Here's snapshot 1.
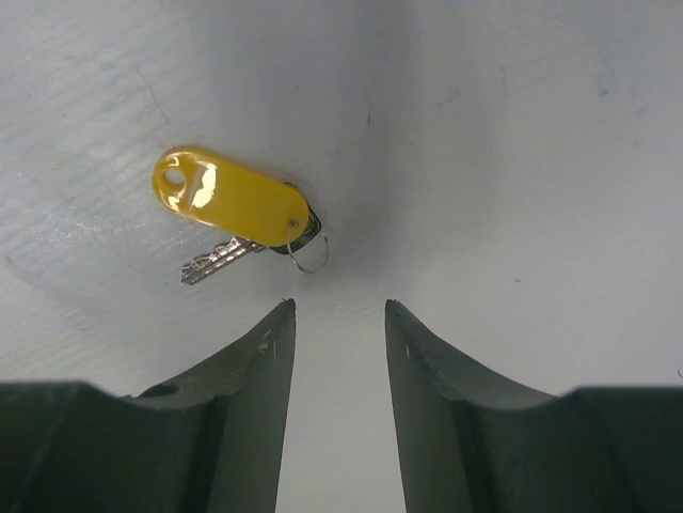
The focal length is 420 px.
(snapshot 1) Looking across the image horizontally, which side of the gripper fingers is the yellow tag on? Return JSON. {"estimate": "left"}
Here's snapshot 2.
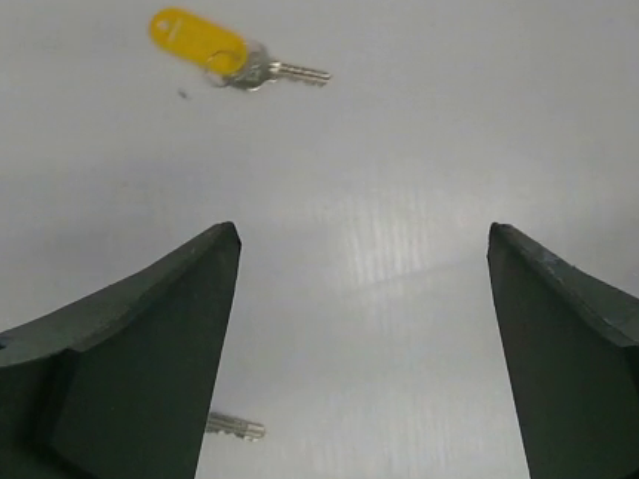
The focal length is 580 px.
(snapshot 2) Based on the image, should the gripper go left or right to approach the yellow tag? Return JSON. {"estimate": "left"}
